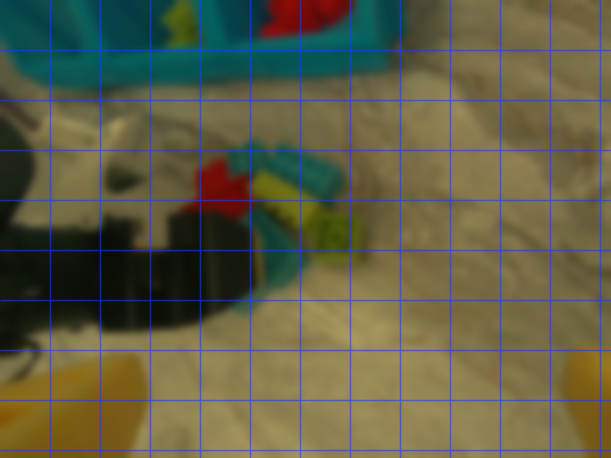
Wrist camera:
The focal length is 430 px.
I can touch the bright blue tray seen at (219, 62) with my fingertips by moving 12.0 cm to the left, 2.8 cm up and 34.1 cm forward.
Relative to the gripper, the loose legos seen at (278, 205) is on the left.
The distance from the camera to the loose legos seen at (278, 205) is 31.4 cm.
